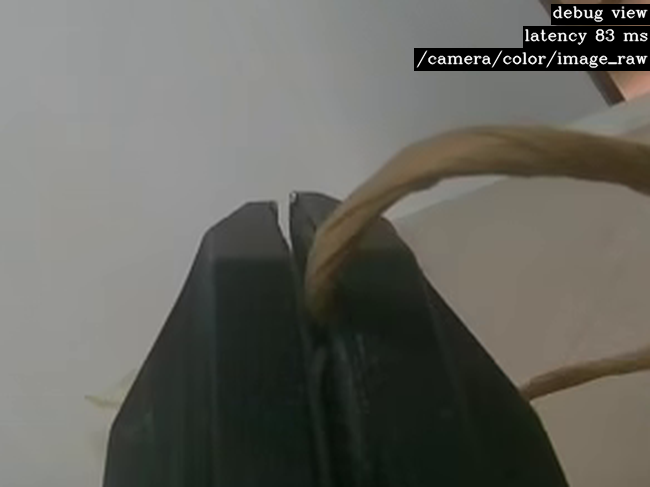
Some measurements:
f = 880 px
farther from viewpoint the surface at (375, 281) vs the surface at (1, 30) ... surface at (1, 30)
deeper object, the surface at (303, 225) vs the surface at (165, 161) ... surface at (165, 161)
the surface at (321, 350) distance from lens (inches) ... 2.7
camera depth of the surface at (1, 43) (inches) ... 30.5
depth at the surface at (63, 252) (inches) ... 30.3
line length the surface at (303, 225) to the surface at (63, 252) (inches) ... 28.6
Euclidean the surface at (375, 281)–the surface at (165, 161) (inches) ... 31.3
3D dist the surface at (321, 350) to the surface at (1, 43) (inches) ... 31.2
